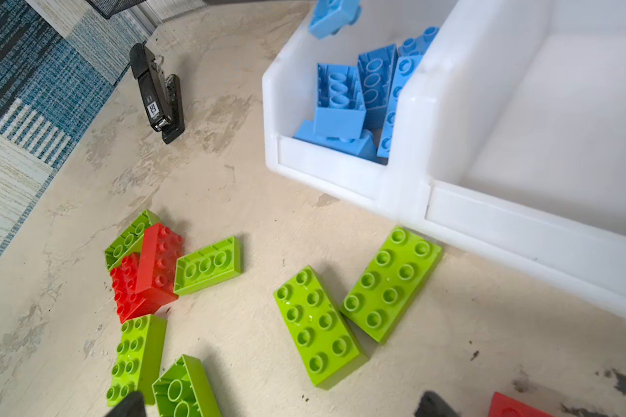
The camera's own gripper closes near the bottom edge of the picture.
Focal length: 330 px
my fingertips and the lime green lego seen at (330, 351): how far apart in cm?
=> 9.2
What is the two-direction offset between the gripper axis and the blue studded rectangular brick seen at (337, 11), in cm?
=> 3.0 right, 10.5 up
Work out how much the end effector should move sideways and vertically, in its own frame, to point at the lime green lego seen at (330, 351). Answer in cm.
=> 2.9 right, 5.1 down
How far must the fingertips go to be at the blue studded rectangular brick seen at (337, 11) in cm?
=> 17.0
